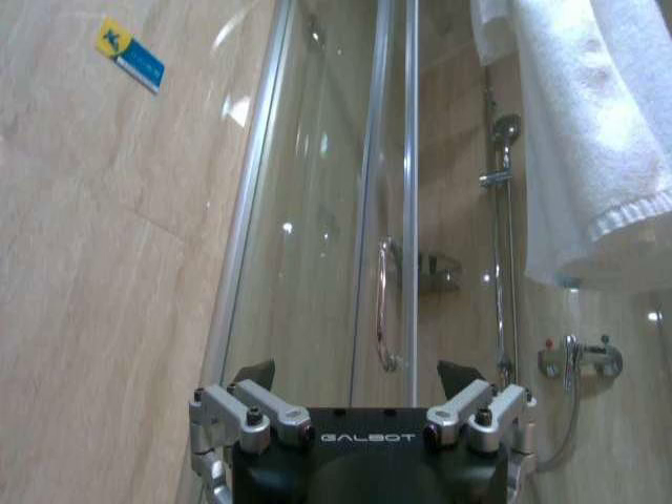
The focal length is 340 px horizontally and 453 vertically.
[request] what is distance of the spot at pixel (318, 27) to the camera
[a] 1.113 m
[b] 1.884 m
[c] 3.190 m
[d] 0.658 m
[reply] [a]
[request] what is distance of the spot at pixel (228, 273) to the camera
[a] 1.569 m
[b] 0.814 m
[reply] [b]
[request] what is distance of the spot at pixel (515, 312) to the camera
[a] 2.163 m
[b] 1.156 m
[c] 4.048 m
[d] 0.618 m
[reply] [b]
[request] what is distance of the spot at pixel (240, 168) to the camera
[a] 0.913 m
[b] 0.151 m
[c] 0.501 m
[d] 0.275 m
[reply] [a]
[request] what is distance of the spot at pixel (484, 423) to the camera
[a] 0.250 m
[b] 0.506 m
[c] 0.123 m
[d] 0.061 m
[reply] [c]
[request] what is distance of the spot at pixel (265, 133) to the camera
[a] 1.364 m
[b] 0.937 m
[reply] [b]
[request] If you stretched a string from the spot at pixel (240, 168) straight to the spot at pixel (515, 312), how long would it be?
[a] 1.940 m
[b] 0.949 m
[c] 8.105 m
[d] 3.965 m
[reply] [b]
